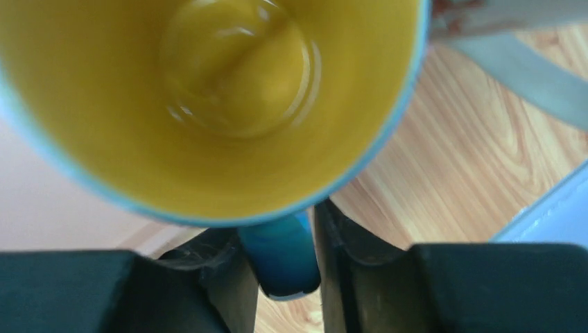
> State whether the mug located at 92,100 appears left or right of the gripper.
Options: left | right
left
